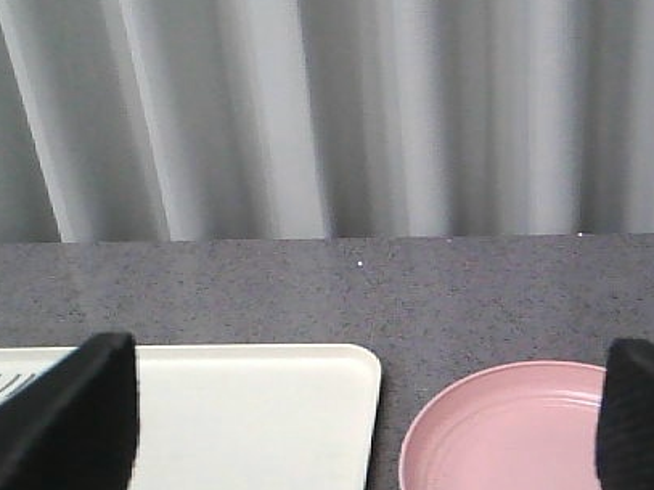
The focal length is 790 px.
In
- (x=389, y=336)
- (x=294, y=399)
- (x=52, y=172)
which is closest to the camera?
(x=294, y=399)

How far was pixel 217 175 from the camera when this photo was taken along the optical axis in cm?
85.3

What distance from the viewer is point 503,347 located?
629 millimetres

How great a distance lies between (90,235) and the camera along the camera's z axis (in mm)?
894

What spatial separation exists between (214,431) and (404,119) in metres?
0.35

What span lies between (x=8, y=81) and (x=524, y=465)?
2.147 feet

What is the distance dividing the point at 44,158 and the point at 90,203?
2.76 inches

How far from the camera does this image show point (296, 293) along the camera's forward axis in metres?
0.74

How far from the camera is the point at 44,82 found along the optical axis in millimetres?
810

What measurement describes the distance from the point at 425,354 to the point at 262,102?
1.009ft

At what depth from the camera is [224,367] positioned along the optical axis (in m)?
0.64

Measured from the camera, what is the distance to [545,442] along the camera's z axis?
527 millimetres

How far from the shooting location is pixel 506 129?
2.511 feet

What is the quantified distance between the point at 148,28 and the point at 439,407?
0.45 m

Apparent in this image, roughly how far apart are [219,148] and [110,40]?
151mm

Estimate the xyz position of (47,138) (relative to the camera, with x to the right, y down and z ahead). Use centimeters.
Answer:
(-28.5, -10.9, 83.5)

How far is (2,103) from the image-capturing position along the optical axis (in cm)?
87.0

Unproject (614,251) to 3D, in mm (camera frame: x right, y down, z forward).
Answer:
(271, 6, 740)

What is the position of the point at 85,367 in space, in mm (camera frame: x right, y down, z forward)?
(-30, 15, 105)

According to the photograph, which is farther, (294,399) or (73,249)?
(73,249)

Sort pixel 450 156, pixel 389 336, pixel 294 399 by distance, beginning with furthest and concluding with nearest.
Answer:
pixel 450 156 → pixel 389 336 → pixel 294 399

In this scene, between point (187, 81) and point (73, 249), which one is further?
point (73, 249)
